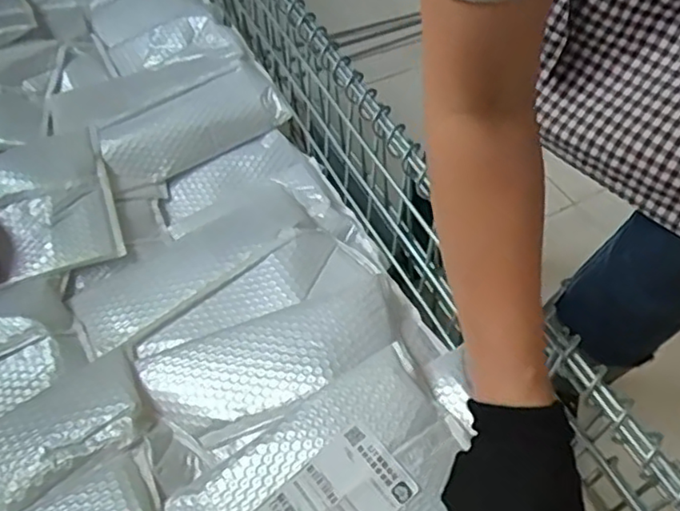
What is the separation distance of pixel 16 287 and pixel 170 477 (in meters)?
0.287

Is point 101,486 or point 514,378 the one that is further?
point 101,486

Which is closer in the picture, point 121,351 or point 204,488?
point 204,488

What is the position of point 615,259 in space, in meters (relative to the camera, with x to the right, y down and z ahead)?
(0.309, 0.005, 0.707)

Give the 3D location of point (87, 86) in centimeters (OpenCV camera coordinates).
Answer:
(-34.5, -23.1, 86.3)

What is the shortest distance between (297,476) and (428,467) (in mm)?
105

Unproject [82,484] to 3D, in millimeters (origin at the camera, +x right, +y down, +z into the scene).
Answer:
(-213, 188, 522)

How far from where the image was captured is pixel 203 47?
2.845 ft

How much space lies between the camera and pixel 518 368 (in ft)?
1.330

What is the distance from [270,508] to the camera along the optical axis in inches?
19.75

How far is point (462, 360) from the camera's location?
1.953ft

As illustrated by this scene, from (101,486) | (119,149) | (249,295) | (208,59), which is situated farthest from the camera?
(208,59)

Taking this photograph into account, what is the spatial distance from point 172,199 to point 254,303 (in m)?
0.228

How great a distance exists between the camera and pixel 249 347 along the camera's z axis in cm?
59.4

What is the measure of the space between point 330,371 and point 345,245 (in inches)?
6.82

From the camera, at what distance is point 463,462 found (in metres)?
0.436

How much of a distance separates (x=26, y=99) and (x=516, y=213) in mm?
715

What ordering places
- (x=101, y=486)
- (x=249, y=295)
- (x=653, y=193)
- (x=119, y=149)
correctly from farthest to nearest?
(x=119, y=149)
(x=249, y=295)
(x=653, y=193)
(x=101, y=486)

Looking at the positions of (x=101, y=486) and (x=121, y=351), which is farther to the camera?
(x=121, y=351)

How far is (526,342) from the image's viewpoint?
0.403 m

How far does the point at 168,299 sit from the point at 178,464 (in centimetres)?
17.8

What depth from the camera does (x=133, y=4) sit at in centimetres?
91.3

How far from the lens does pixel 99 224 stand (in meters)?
0.724
